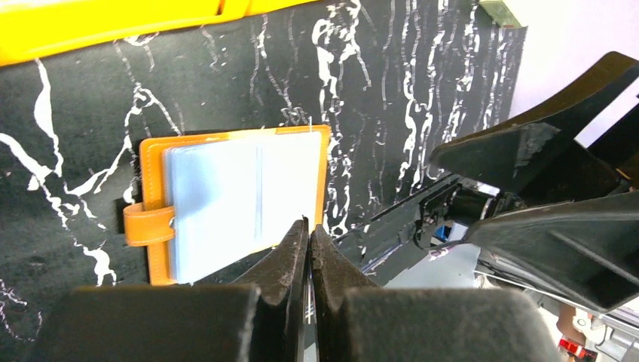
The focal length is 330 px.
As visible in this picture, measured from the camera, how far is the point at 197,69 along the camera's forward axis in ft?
0.668

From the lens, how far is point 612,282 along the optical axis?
16.2 centimetres

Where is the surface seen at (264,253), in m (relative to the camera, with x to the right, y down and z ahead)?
(-0.043, 0.060, 0.285)

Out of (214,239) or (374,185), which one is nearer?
(214,239)

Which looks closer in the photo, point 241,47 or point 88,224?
point 88,224

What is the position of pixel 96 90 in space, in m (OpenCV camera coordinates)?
(-0.115, -0.049, 0.170)

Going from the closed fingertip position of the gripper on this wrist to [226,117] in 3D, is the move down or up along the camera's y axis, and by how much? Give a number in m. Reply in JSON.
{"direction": "up", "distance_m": 0.064}

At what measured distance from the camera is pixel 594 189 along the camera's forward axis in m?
0.188

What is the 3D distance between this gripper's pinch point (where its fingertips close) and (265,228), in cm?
12.5

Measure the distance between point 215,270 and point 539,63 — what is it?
2.289ft

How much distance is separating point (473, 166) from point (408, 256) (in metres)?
0.317

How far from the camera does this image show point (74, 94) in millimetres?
164

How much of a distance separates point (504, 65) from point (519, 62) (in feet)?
0.281

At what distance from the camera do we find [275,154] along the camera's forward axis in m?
0.254

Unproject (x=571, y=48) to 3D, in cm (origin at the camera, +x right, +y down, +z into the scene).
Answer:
(46.4, -24.4, 57.8)

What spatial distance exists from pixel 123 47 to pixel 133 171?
0.228 ft

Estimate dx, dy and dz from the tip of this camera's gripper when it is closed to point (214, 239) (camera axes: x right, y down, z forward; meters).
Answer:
(-0.068, 0.021, 0.081)

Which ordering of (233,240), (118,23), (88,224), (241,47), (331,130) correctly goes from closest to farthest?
(118,23)
(88,224)
(241,47)
(233,240)
(331,130)

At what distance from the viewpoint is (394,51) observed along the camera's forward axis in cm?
33.7

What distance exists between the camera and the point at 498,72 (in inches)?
21.70

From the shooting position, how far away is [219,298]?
0.107ft

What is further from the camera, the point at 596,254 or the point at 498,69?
the point at 498,69

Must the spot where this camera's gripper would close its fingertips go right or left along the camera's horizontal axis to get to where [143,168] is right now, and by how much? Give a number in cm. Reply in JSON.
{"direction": "left", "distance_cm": 9.7}

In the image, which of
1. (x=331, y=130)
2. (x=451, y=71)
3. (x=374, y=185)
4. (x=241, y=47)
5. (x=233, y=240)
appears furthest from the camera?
(x=451, y=71)

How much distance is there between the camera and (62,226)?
177mm

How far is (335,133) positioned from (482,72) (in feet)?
1.106

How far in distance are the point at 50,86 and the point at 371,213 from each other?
12.63 inches
